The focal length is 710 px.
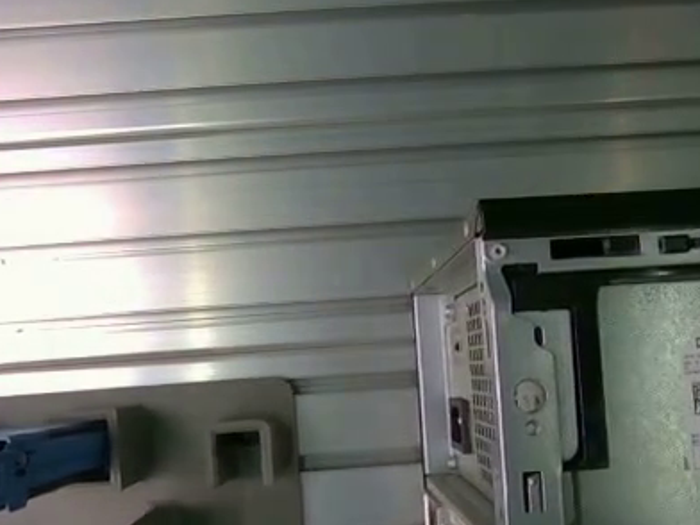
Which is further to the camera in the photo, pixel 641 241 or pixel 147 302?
pixel 147 302

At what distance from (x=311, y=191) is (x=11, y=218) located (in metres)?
0.159

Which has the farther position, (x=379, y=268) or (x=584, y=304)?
(x=379, y=268)

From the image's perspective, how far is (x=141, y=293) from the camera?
1.214 ft

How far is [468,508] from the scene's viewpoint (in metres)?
0.261

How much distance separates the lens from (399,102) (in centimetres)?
39.0

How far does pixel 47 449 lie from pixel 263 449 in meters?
0.096

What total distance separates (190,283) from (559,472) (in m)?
0.234

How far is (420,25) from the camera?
39.7 centimetres

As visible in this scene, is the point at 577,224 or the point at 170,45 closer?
the point at 577,224

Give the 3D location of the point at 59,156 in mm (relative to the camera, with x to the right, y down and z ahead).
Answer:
(-155, -56, 380)

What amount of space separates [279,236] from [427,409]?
0.391ft

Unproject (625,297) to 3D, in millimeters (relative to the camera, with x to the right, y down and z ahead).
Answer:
(83, 11, 214)

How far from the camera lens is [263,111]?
387 mm

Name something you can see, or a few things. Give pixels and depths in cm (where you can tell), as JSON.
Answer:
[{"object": "ribbed metal table", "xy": [131, 154], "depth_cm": 38.1}, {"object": "open computer case", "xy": [484, 397]}]

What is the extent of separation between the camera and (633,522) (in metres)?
0.205

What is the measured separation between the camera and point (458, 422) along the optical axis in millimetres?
325

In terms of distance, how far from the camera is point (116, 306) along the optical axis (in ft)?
1.210
